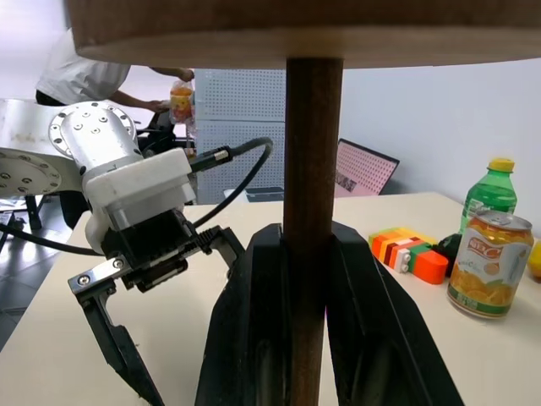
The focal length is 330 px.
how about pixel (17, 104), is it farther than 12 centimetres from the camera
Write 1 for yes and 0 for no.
1
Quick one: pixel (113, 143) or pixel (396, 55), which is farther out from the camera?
Pixel (113, 143)
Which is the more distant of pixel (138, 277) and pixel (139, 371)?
Pixel (138, 277)
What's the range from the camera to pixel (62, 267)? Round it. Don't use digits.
Forty-three centimetres
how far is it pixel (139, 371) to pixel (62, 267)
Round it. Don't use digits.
Thirty-two centimetres
